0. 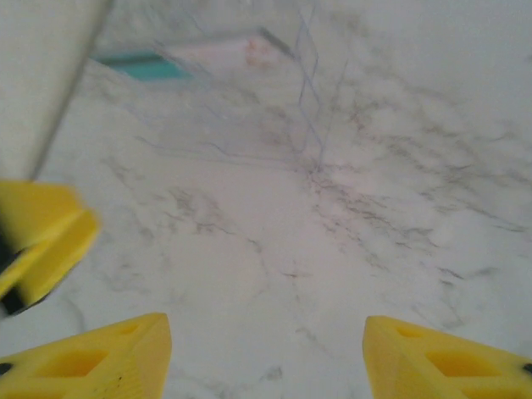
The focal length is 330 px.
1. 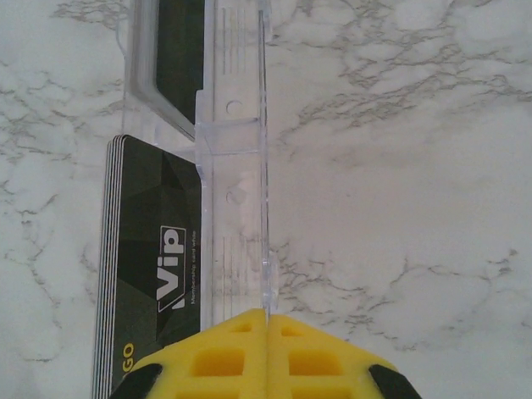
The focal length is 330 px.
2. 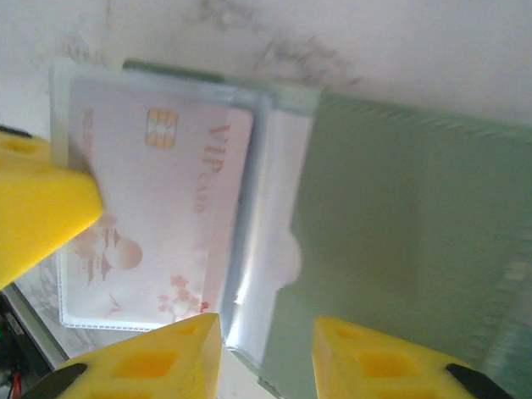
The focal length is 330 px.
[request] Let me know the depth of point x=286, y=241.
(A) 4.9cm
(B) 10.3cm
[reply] B
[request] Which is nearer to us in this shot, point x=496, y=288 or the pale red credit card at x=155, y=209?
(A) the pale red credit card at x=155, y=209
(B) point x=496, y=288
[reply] B
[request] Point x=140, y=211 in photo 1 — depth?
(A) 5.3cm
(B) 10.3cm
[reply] B
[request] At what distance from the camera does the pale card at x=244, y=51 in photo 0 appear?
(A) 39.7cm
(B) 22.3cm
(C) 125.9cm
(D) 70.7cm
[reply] B
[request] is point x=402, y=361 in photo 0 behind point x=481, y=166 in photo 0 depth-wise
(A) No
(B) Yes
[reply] A
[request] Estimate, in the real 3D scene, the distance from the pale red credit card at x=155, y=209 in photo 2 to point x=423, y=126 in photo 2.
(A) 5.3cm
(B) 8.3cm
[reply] B
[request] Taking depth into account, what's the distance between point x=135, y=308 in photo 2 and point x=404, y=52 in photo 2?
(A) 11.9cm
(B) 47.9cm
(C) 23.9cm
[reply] A
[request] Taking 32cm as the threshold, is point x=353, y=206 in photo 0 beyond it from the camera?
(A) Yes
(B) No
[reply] B
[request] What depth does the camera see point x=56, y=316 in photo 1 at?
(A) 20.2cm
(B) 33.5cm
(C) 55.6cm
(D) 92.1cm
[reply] A
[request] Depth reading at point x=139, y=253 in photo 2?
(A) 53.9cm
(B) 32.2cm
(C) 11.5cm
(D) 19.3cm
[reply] C
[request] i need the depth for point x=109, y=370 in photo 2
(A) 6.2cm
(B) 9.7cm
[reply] A
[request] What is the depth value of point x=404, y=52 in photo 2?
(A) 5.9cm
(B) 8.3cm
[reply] B
